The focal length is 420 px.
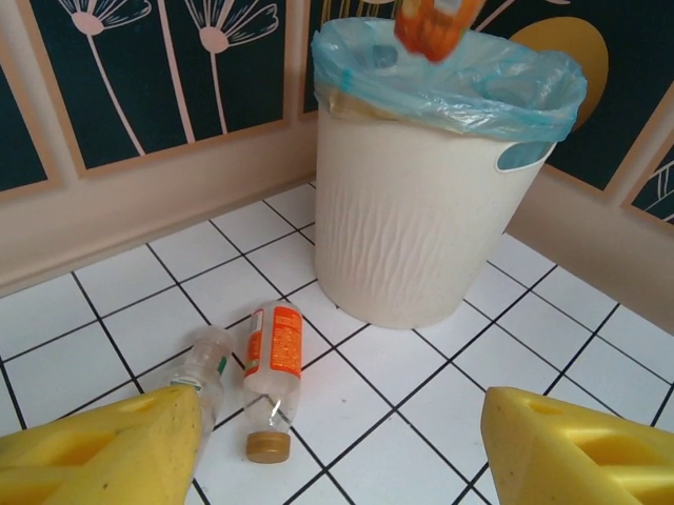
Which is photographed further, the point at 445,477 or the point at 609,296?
the point at 609,296

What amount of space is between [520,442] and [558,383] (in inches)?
19.57

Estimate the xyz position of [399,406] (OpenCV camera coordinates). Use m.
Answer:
(0.071, 0.166, 0.453)

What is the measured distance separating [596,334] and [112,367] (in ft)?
2.000

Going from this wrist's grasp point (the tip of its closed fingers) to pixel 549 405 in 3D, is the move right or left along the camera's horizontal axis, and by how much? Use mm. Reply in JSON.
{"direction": "right", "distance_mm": 40}

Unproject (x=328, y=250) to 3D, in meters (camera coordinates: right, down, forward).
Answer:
(-0.009, -0.005, 0.516)

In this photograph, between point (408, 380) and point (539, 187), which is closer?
point (408, 380)

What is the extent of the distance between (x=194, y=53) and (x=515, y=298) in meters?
0.551

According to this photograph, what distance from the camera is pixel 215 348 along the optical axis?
1.409 ft

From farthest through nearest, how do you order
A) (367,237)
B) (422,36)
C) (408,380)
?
(408,380)
(367,237)
(422,36)

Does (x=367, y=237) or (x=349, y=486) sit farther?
(x=367, y=237)

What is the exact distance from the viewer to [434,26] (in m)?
0.346

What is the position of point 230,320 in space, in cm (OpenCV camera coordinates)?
(-13.0, 8.1, 51.4)

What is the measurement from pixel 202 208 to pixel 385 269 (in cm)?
35.5

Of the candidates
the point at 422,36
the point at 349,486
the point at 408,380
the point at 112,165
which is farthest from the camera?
the point at 112,165

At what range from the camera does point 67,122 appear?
0.481 meters

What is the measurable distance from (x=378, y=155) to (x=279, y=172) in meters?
0.410

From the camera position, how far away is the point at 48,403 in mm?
413

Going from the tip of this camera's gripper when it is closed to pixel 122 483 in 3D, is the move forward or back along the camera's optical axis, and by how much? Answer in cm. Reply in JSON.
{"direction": "back", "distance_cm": 3.1}

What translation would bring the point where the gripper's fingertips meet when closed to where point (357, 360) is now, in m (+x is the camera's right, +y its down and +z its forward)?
(0.025, 0.090, 0.397)

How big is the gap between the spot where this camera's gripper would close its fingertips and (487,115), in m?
0.296

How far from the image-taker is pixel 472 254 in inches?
17.96

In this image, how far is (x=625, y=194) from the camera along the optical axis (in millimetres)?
616

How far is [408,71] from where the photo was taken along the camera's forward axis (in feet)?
1.763

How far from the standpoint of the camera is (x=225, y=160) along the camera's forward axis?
66.1cm

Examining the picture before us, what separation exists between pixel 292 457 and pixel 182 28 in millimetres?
507

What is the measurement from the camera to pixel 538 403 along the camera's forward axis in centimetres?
8.1
